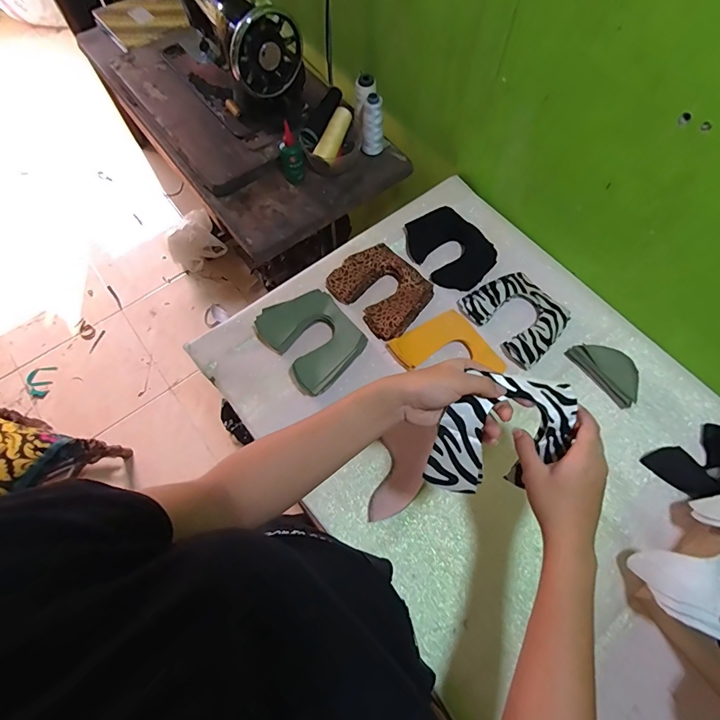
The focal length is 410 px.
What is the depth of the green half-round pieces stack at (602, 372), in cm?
63.8
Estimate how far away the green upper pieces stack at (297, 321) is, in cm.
65.9
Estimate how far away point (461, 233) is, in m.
0.728
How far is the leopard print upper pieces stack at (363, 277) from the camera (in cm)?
70.5
